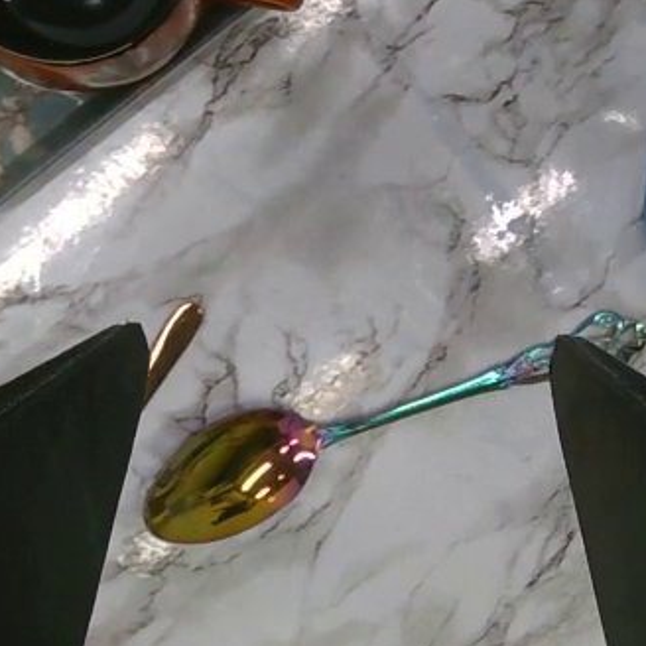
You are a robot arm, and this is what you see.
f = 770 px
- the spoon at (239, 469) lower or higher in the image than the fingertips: Lower.
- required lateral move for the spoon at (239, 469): Left.
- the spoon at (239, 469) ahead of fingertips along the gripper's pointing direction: 33 millimeters.
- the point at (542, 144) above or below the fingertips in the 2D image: Above.
